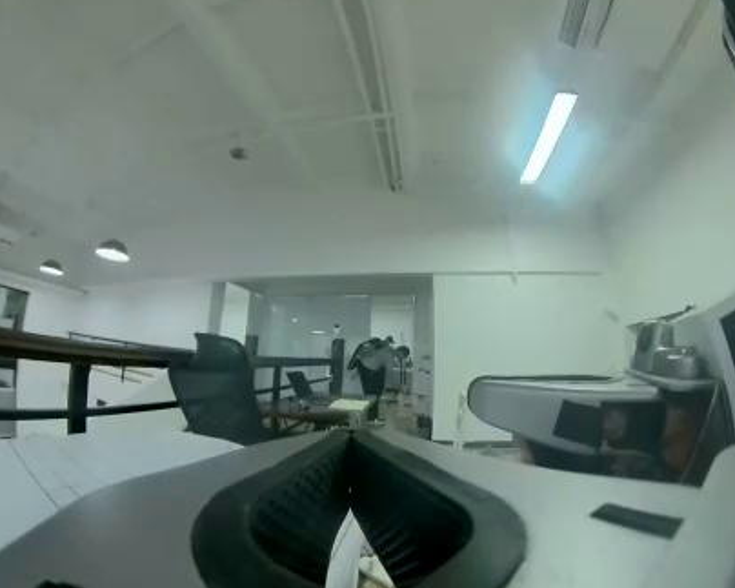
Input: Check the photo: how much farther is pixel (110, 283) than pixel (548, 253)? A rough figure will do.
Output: Approximately 70 centimeters.
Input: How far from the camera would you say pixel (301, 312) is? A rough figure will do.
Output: Approximately 504 centimeters.
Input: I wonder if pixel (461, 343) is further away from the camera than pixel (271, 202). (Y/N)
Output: N.
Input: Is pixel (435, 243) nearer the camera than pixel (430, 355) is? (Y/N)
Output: Y.
